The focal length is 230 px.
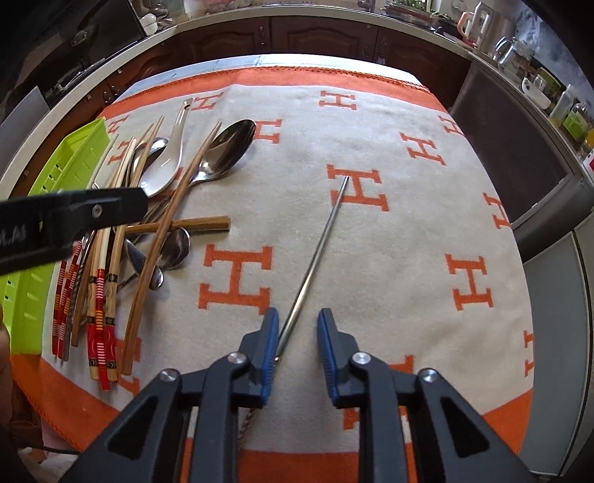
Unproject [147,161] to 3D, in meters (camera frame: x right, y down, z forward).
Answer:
(-0.140, -0.089, 0.165)

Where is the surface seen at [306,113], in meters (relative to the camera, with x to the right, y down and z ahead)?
(0.009, -0.156, 0.213)

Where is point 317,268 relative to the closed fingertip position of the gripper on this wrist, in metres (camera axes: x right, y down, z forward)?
(0.011, -0.029, 0.013)

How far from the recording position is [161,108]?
0.233m

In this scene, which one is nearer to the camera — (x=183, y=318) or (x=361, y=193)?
(x=183, y=318)

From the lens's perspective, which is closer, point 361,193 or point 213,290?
point 213,290

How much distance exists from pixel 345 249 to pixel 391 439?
0.119m

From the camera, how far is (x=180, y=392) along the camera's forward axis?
0.064m

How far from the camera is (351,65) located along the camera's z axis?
30.7 cm

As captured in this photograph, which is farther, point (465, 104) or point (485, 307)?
point (465, 104)

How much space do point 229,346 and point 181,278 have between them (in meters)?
0.056

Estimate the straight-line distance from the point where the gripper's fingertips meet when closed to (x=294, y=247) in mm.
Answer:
46

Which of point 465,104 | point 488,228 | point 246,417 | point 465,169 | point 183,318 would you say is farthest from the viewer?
point 465,104

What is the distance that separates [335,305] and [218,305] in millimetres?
71

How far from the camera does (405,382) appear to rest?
0.226 ft

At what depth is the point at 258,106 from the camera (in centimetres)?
21.9

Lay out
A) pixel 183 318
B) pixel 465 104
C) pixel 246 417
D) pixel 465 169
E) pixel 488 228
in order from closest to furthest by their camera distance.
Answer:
pixel 246 417 < pixel 183 318 < pixel 488 228 < pixel 465 169 < pixel 465 104

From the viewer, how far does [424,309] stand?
0.131 metres

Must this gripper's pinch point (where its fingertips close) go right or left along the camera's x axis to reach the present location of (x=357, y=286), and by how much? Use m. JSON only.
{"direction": "right", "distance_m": 0.036}

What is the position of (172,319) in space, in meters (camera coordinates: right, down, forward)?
(-0.079, 0.040, 0.125)

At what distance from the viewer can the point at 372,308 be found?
132mm

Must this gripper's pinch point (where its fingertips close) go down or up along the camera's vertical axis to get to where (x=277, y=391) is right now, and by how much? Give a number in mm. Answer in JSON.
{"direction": "down", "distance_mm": 39}

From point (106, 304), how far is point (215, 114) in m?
0.224

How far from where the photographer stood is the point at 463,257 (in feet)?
0.483

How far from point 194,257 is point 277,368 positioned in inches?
3.51

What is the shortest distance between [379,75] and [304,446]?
49.7 cm

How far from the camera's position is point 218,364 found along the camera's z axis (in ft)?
0.244
